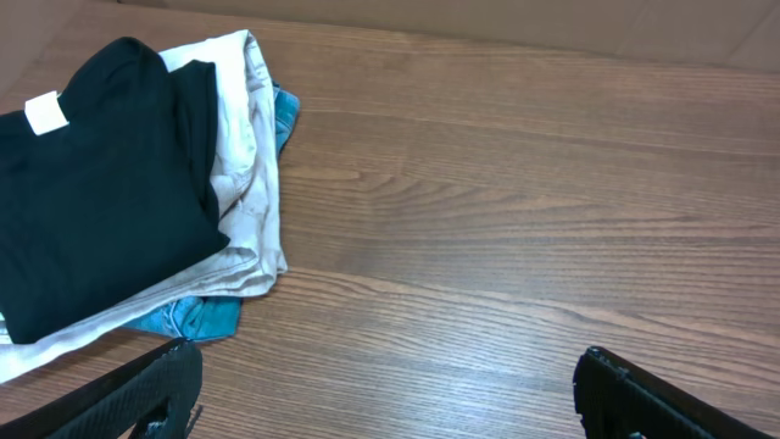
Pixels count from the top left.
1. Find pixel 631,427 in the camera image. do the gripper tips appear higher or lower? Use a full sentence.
The gripper tips are higher in the camera image.
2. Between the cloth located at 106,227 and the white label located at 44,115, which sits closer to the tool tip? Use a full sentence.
Of the two candidates, the cloth located at 106,227 and the white label located at 44,115, the one nearest the TCP is the cloth.
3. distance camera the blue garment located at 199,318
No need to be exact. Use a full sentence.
By my estimate, the blue garment located at 199,318 is 13 inches from the camera.
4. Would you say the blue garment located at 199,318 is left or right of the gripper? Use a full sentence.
Relative to the gripper, the blue garment located at 199,318 is on the left.
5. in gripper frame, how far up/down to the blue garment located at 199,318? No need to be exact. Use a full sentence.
For the arm to point straight at the blue garment located at 199,318, its up/down shift in the gripper's own frame is 6 inches down.
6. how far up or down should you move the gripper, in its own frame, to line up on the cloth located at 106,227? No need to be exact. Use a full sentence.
The TCP, moving up or down in the end effector's frame to center on the cloth located at 106,227, needs to go 2 inches down.
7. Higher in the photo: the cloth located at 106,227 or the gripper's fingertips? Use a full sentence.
The cloth located at 106,227 is higher in the photo.
